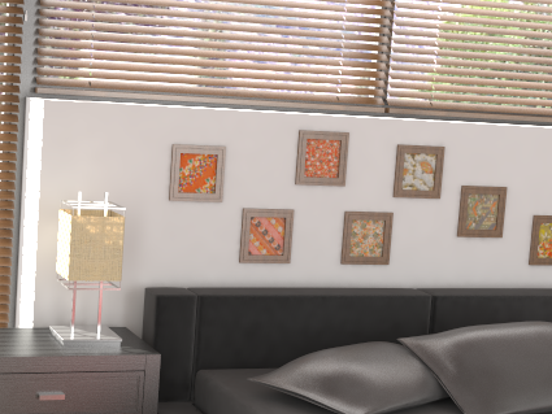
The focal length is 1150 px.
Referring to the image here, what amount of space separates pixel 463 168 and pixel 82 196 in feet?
4.95

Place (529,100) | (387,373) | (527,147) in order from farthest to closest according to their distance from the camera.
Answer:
(529,100), (527,147), (387,373)

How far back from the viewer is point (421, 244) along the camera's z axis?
14.8ft

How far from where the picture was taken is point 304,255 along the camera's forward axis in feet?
14.1

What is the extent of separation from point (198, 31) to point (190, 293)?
1.03 meters

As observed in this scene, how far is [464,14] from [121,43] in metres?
1.47

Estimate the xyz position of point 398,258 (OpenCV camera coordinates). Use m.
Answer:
(0.46, 0.20, 4.46)

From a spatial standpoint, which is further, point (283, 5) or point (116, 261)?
point (283, 5)

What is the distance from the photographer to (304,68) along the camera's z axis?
4.53 metres

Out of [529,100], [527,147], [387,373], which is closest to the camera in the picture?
[387,373]

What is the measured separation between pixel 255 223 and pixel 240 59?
2.15 ft

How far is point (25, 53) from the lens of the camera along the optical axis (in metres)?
4.10

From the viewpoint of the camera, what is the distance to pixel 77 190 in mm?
3924

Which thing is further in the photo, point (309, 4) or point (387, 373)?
point (309, 4)

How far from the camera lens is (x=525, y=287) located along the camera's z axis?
4.71 m

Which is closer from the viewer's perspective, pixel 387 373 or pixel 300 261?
pixel 387 373

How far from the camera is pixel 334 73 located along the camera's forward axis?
4.56m

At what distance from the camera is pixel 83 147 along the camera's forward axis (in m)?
3.92

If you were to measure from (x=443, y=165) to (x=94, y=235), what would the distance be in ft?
4.92

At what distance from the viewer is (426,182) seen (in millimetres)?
4471

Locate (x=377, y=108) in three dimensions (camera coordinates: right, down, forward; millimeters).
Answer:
(398, -392, 4646)

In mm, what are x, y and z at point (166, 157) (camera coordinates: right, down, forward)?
(-384, -174, 4040)

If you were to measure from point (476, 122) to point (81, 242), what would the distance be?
1848mm
